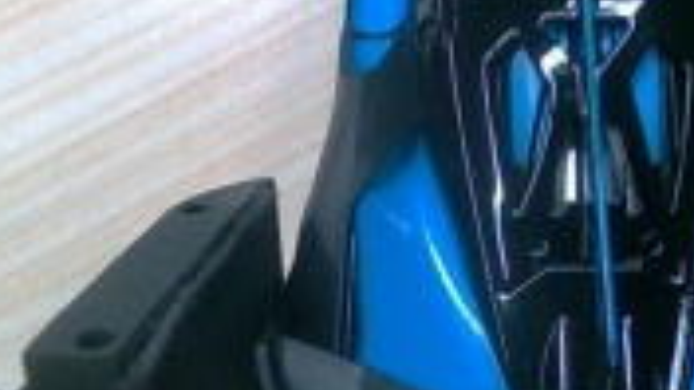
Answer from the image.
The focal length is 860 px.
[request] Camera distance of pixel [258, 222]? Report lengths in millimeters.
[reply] Measured from the camera, pixel [258, 222] is 84 millimeters away.
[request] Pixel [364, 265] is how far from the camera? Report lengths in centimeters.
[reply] Along the camera's viewing axis, pixel [364, 265] is 7.9 centimeters out.
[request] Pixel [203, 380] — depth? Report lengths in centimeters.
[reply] The camera sees pixel [203, 380] at a depth of 7.2 centimeters.
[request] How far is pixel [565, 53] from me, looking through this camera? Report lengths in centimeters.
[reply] The range from the camera to pixel [565, 53] is 8.4 centimeters.
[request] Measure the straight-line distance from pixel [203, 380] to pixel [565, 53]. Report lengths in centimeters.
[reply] From pixel [203, 380] to pixel [565, 53] it is 4.6 centimeters.
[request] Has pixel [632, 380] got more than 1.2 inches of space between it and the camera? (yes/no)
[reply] Yes.
